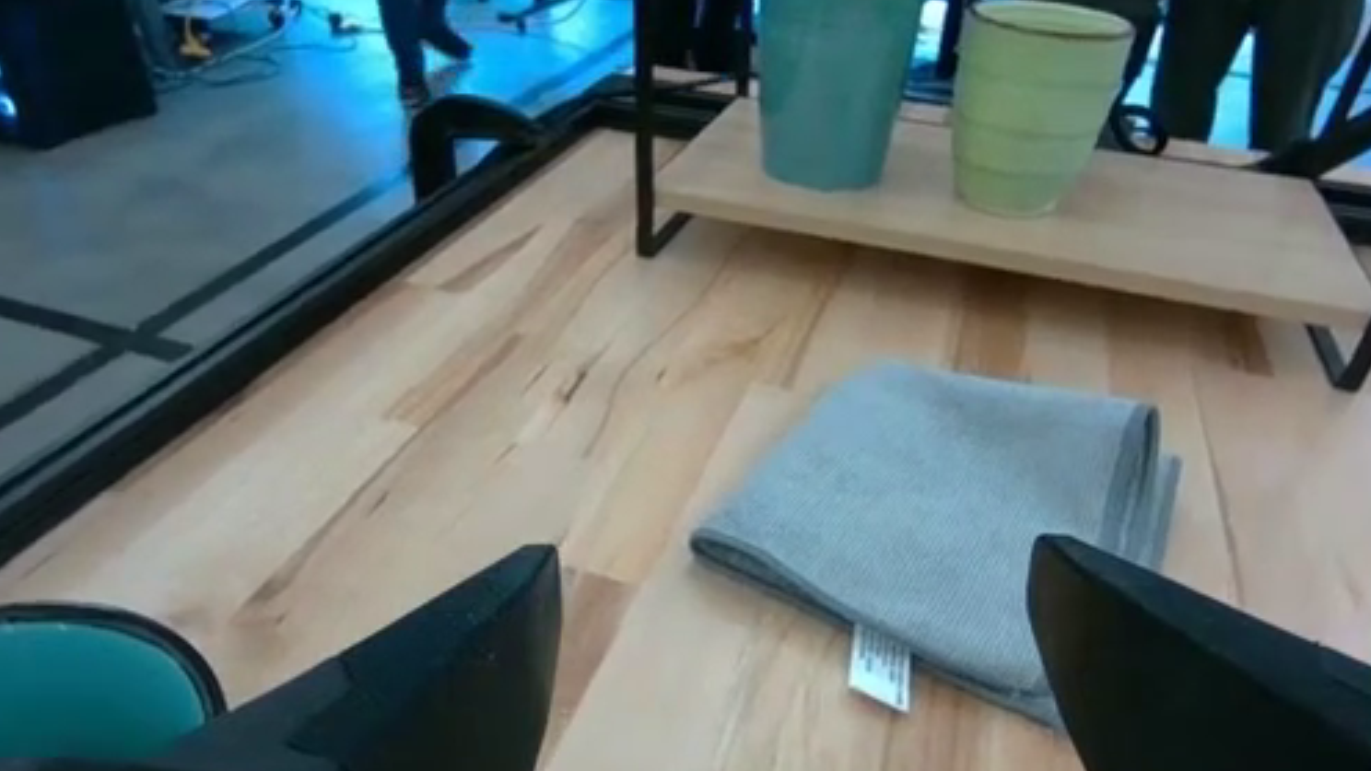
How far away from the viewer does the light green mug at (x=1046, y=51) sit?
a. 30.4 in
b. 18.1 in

b

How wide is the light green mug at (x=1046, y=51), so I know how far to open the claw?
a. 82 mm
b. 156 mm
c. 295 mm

a

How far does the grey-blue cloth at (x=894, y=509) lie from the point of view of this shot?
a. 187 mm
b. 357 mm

b

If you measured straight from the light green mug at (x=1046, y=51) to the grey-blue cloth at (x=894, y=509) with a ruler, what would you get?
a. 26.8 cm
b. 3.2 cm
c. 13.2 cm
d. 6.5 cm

a

